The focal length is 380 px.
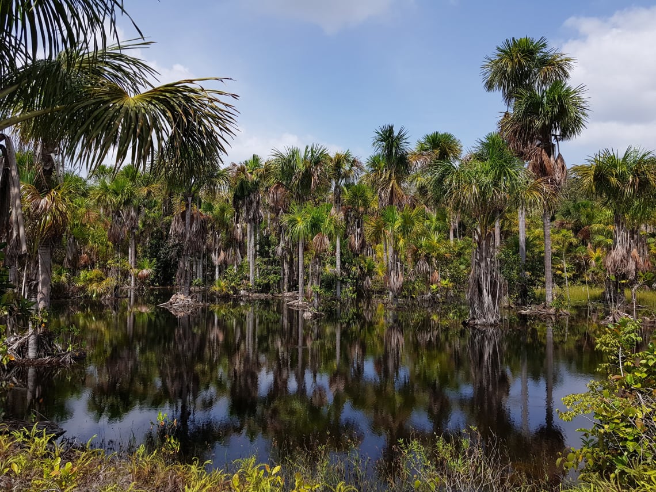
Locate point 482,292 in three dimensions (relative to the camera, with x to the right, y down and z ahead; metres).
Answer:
(7.25, 2.16, 17.72)

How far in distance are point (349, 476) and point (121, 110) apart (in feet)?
18.1

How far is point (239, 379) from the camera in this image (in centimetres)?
989

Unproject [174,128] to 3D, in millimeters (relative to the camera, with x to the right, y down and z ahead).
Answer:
(-1751, -1341, 4312)

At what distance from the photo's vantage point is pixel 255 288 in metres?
34.2

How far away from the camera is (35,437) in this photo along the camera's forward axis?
14.6 feet

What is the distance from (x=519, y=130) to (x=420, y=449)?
21583mm

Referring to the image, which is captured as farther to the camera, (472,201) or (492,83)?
(492,83)

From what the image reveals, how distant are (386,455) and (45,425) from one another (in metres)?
5.84

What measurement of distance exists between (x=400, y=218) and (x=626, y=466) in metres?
21.4

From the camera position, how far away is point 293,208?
84.3ft

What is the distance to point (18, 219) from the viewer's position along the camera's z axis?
180 inches

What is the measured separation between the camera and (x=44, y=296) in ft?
33.1

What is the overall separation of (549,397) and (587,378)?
83.7 inches

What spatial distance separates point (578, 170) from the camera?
1864 cm

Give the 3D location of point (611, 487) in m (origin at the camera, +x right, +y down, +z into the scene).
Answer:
(2.78, 2.37, 3.70)

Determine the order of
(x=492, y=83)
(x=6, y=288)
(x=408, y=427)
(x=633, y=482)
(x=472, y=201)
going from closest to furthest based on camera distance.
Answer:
(x=633, y=482) → (x=6, y=288) → (x=408, y=427) → (x=472, y=201) → (x=492, y=83)

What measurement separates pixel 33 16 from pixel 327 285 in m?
27.0

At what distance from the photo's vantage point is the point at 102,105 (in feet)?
14.4

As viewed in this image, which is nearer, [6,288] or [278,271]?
[6,288]

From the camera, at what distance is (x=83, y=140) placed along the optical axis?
14.6 ft

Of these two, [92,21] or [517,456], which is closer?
[92,21]

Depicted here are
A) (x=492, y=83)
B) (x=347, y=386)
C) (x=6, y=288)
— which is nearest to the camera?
(x=6, y=288)
